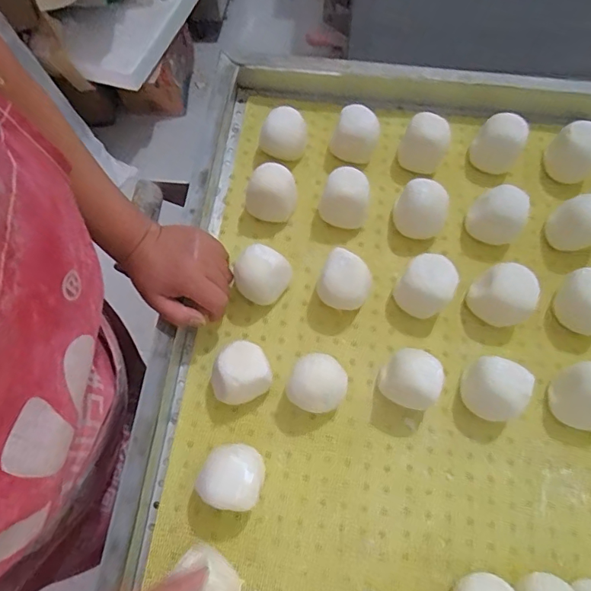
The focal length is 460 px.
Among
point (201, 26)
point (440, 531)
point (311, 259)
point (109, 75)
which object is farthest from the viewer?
point (201, 26)

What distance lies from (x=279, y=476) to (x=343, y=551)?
9.1cm

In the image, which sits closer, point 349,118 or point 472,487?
point 472,487

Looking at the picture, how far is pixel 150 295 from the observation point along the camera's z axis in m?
0.45

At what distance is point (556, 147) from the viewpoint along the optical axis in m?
0.56

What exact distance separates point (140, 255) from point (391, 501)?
0.35 m

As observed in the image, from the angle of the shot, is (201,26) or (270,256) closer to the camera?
(270,256)

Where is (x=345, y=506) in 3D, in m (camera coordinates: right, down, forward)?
(0.049, 0.209, 0.453)

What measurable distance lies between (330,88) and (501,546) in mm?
562

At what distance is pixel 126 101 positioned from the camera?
65.95 inches

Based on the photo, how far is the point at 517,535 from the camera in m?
0.44

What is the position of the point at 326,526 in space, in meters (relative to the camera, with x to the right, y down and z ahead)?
(0.030, 0.225, 0.446)

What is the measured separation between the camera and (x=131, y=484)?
0.42 metres

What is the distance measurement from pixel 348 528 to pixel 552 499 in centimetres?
20.2

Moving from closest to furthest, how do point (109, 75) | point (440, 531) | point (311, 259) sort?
point (440, 531)
point (311, 259)
point (109, 75)

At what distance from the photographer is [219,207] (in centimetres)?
57.3

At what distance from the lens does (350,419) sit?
481 mm

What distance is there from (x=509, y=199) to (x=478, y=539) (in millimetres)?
354

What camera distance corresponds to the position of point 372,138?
1.870 feet

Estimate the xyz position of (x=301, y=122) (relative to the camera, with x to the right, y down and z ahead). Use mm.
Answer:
(8, -213, 564)

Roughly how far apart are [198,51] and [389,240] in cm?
160.0

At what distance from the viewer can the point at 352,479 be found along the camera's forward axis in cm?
46.1

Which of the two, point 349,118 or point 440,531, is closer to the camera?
point 440,531
